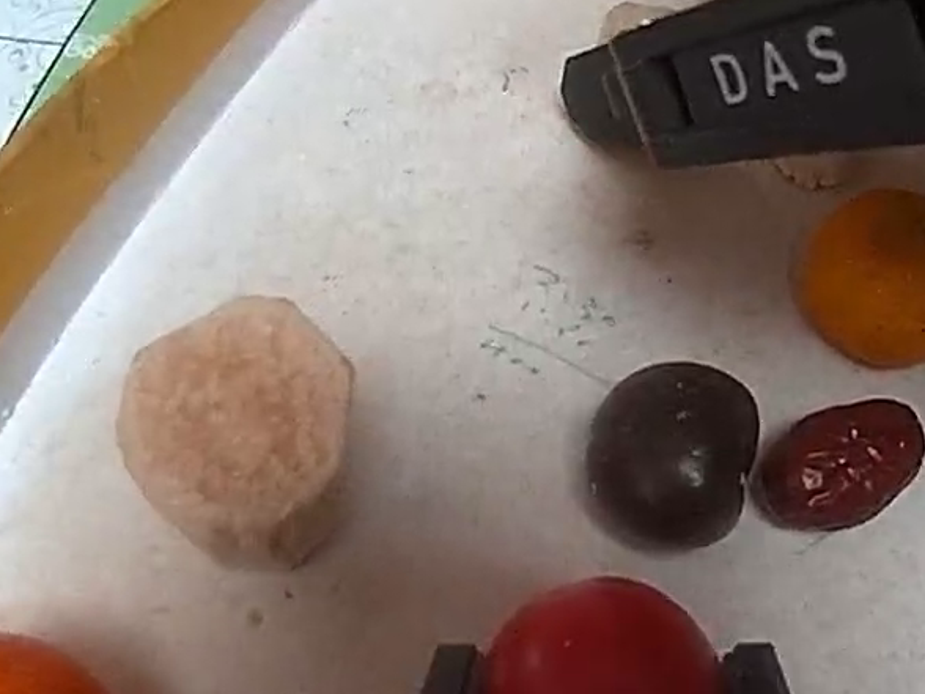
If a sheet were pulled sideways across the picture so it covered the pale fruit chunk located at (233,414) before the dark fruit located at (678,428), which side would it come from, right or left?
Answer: Left.
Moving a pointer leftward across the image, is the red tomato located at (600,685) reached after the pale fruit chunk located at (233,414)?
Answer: No.
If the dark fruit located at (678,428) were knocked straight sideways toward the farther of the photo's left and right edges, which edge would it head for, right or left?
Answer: Left.
